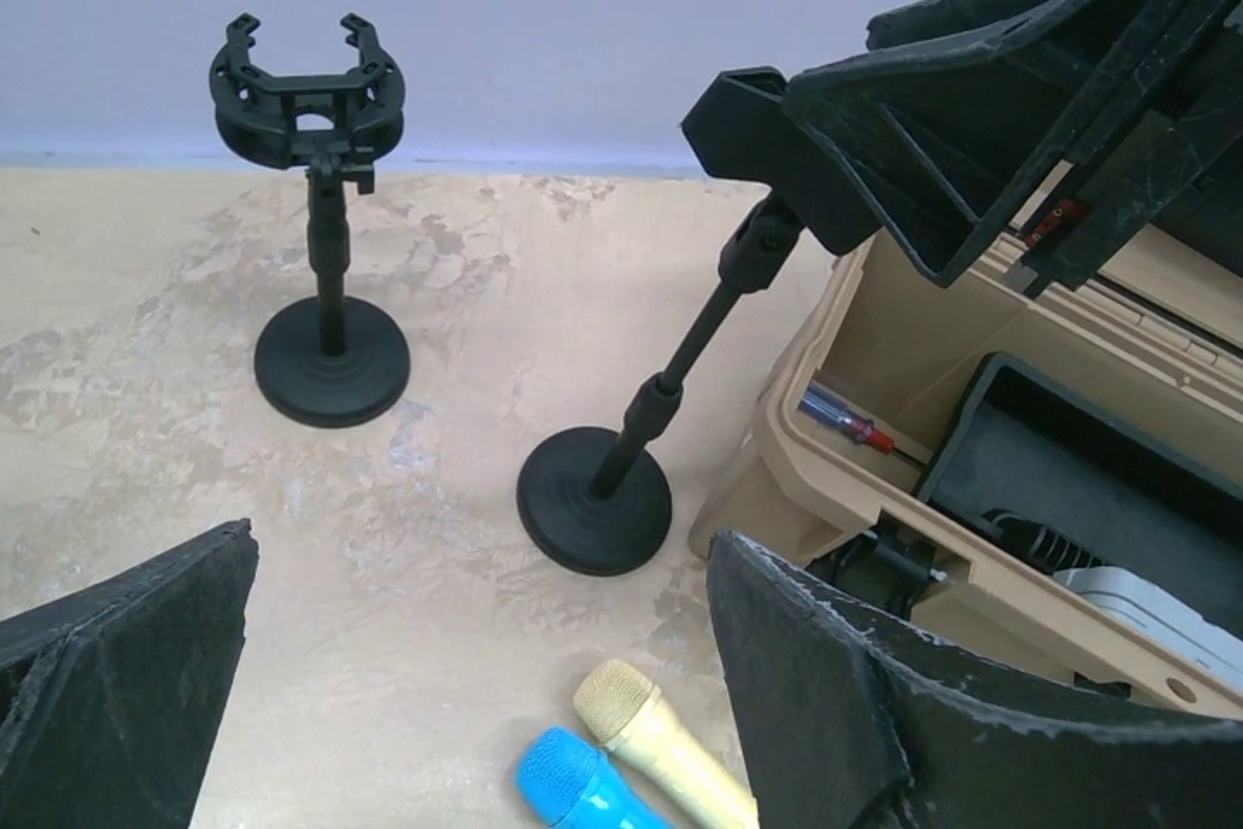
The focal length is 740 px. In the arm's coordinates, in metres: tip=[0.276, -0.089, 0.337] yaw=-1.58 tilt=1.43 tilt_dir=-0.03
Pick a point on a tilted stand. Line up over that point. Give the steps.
Tilted stand: pixel (594, 501)
Going straight down, the gripper lands at: (410, 777)
Error right in the image: about 0.111 m
Error up in the image: about 0.172 m
Image right, in the arm's axes = (cos(yaw), sin(yaw)) = (cos(-1.58), sin(-1.58)) = (-0.009, -1.000)
Image up, in the arm's axes = (-sin(yaw), cos(yaw)) = (1.000, -0.009)
Move = error right * image right + error up * image up = 0.111 * (-0.009, -1.000) + 0.172 * (1.000, -0.009) = (0.171, -0.113) m
Target = tip + move = (0.276, -0.089) + (0.171, -0.113) = (0.447, -0.202) m
Distance to move = sqrt(0.171^2 + (-0.113)^2) = 0.205 m
Lined up to begin with (within 0.02 m)? 0.205 >= 0.02, so no
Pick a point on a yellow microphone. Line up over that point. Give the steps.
Yellow microphone: pixel (653, 736)
Going straight down, the gripper lands at: (410, 777)
Error right in the image: about 0.131 m
Error up in the image: about 0.018 m
Image right, in the arm's axes = (cos(yaw), sin(yaw)) = (cos(-1.58), sin(-1.58)) = (-0.009, -1.000)
Image up, in the arm's axes = (-sin(yaw), cos(yaw)) = (1.000, -0.009)
Move = error right * image right + error up * image up = 0.131 * (-0.009, -1.000) + 0.018 * (1.000, -0.009) = (0.017, -0.131) m
Target = tip + move = (0.276, -0.089) + (0.017, -0.131) = (0.293, -0.220) m
Distance to move = sqrt(0.017^2 + (-0.131)^2) = 0.132 m
Lined up to begin with (within 0.02 m)? 0.132 >= 0.02, so no
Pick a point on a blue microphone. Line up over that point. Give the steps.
Blue microphone: pixel (575, 776)
Going straight down, the gripper lands at: (410, 777)
Error right in the image: about 0.085 m
Error up in the image: about -0.003 m
Image right, in the arm's axes = (cos(yaw), sin(yaw)) = (cos(-1.58), sin(-1.58)) = (-0.009, -1.000)
Image up, in the arm's axes = (-sin(yaw), cos(yaw)) = (1.000, -0.009)
Move = error right * image right + error up * image up = 0.085 * (-0.009, -1.000) + (-0.003) * (1.000, -0.009) = (-0.004, -0.085) m
Target = tip + move = (0.276, -0.089) + (-0.004, -0.085) = (0.272, -0.174) m
Distance to move = sqrt((-0.004)^2 + (-0.085)^2) = 0.085 m
Lined up to begin with (within 0.02 m)? 0.085 >= 0.02, so no
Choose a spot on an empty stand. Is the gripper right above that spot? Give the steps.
Empty stand: pixel (328, 353)
Going straight down, the gripper lands at: (410, 777)
Error right in the image: about -0.079 m
Error up in the image: about 0.265 m
Image right, in the arm's axes = (cos(yaw), sin(yaw)) = (cos(-1.58), sin(-1.58)) = (-0.009, -1.000)
Image up, in the arm's axes = (-sin(yaw), cos(yaw)) = (1.000, -0.009)
Move = error right * image right + error up * image up = -0.079 * (-0.009, -1.000) + 0.265 * (1.000, -0.009) = (0.266, 0.077) m
Target = tip + move = (0.276, -0.089) + (0.266, 0.077) = (0.542, -0.012) m
Distance to move = sqrt(0.266^2 + 0.077^2) = 0.277 m
Lined up (within 0.02 m)? 0.277 >= 0.02, so no
